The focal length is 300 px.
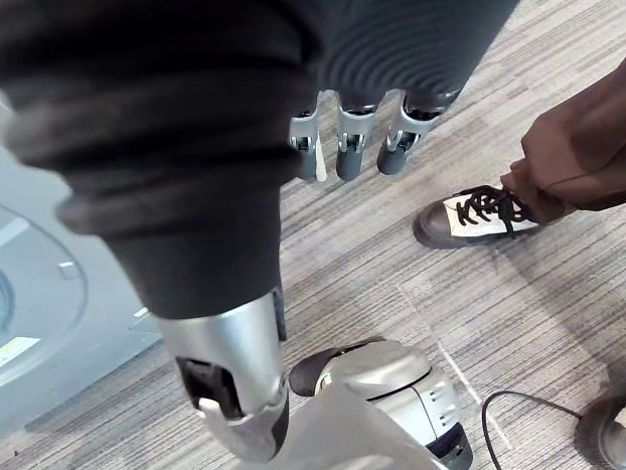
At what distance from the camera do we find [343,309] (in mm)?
579

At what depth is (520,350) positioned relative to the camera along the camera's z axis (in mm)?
501

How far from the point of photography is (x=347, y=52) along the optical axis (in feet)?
0.252

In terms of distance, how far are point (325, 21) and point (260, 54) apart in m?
0.018

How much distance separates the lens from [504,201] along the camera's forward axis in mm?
523

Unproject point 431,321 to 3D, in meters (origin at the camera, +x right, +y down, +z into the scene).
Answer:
(0.211, 0.155, 0.543)

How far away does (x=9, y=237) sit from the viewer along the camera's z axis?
0.271m

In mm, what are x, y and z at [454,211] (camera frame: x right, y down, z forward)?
(247, -40, 540)

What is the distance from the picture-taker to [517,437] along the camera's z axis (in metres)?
0.467

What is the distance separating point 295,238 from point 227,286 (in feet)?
1.932

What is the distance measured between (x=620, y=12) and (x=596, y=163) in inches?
26.69

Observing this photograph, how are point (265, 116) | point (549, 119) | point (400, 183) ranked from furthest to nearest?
point (400, 183)
point (549, 119)
point (265, 116)

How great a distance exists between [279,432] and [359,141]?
6.13 inches

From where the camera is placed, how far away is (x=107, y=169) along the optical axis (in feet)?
0.178

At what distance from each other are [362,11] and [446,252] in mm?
576

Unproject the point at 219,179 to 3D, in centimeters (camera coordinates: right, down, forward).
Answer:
(-1.7, -1.0, 5.7)

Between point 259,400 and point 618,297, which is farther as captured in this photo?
point 618,297

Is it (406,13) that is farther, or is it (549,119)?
(549,119)

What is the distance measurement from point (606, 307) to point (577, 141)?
31.1 centimetres

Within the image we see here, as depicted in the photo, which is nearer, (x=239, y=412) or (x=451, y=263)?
(x=239, y=412)

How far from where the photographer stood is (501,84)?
69.2 centimetres

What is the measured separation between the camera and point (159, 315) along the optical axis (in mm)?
66

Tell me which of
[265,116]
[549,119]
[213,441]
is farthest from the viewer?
[213,441]
